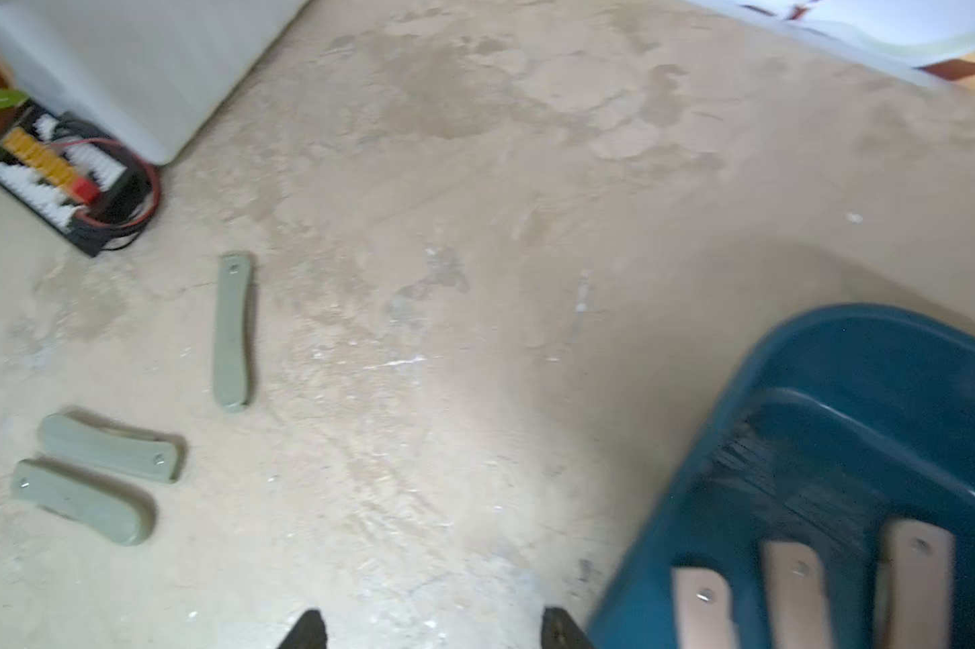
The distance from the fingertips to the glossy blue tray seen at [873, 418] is 23.7 centimeters.
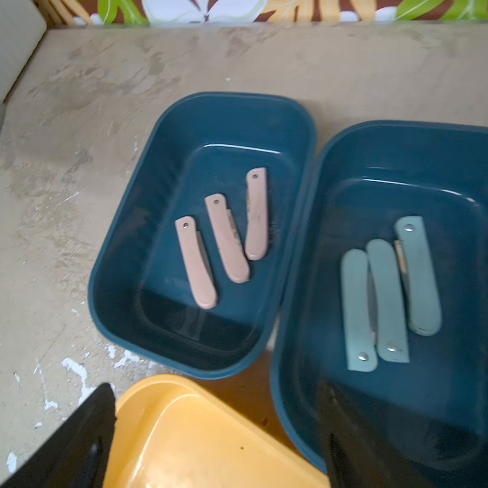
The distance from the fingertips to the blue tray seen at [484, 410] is 22.8 centimeters.
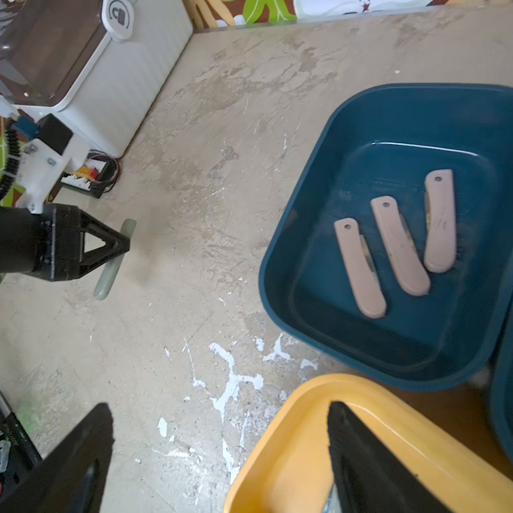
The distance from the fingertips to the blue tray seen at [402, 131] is 33.1 centimeters.
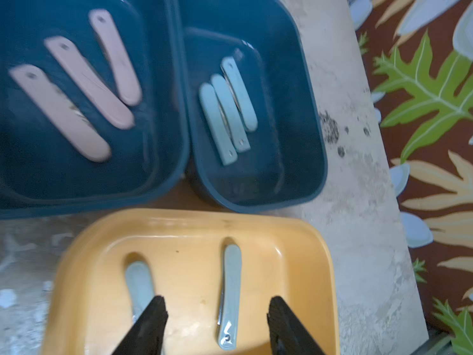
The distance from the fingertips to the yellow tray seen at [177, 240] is 13.5 centimeters.
